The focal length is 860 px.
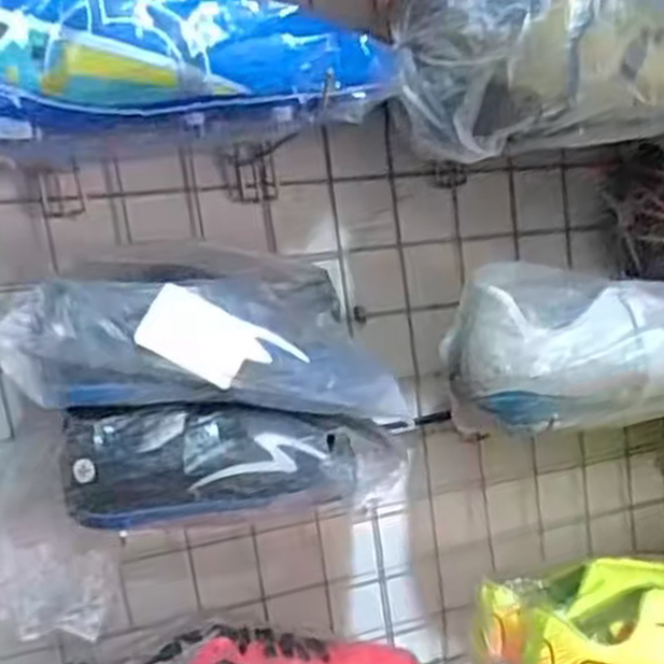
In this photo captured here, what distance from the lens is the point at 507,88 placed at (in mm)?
528

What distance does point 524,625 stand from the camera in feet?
1.861

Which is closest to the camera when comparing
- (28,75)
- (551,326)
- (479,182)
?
(28,75)

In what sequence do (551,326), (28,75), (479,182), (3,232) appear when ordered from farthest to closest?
(479,182) > (3,232) > (551,326) > (28,75)

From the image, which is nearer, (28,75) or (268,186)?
(28,75)

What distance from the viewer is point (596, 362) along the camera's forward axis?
54.3cm

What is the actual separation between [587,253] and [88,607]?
1.530 ft

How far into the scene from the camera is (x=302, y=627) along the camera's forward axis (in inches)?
26.70

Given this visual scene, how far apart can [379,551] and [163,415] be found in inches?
10.94

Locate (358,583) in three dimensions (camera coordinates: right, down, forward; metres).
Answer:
(0.023, 0.211, 0.699)

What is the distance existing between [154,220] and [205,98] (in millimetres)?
179

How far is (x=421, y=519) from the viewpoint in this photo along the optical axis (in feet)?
2.317

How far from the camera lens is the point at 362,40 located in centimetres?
48.7

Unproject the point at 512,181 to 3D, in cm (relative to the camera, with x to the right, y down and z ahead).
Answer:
(14.9, -12.0, 70.7)

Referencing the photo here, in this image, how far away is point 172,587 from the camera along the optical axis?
65.5 cm

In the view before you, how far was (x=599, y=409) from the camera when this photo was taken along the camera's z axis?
1.820 ft

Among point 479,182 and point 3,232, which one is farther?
point 479,182

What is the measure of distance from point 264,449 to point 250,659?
17.1 cm

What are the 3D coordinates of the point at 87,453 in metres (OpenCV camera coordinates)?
(-0.131, 0.069, 0.491)

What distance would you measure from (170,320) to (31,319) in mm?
69

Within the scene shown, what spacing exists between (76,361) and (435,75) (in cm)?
26.3

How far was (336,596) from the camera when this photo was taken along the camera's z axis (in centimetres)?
69.3

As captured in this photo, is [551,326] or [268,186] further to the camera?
[268,186]
